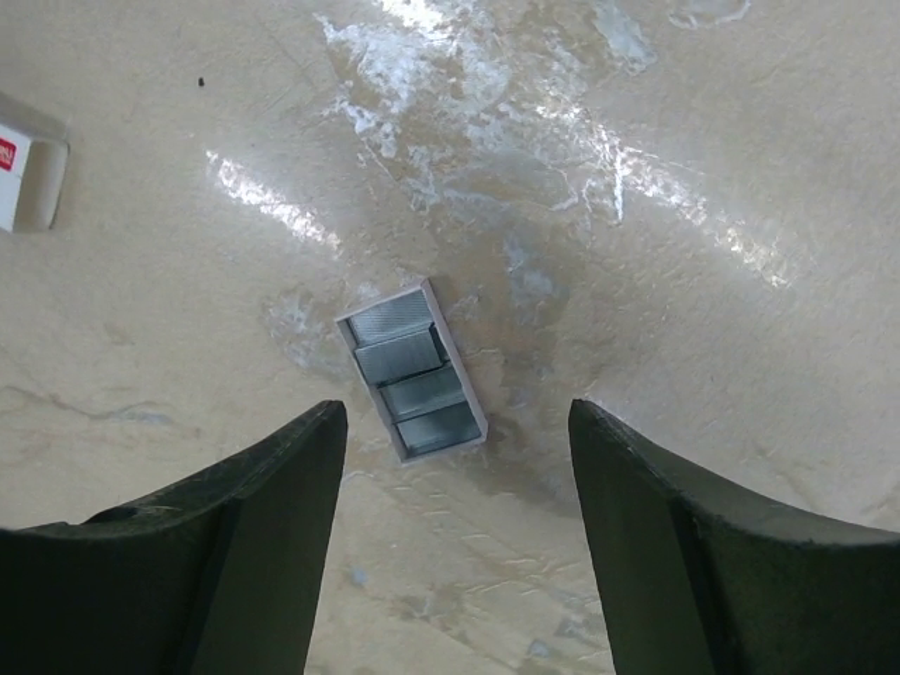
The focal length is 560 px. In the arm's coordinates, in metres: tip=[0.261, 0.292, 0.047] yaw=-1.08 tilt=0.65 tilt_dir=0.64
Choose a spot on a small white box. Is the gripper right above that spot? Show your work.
Small white box: pixel (33, 151)
Spot straight below the gripper: (465, 387)
Gap right in the picture: about -0.129 m
Gap up in the picture: about 0.070 m
Picture right, in the arm's axes = (cos(yaw), sin(yaw)) = (cos(-1.08), sin(-1.08)) = (0.471, -0.882)
Picture up, in the arm's axes = (-sin(yaw), cos(yaw)) = (0.882, 0.471)
Move = gap right * picture right + gap up * picture up = -0.129 * (0.471, -0.882) + 0.070 * (0.882, 0.471) = (0.001, 0.147) m
New position = tip + move = (0.261, 0.292) + (0.001, 0.147) = (0.262, 0.439) m
Distance to move = sqrt(0.001^2 + 0.147^2) = 0.147 m
Lined up (within 0.02 m)? 0.147 >= 0.02, so no
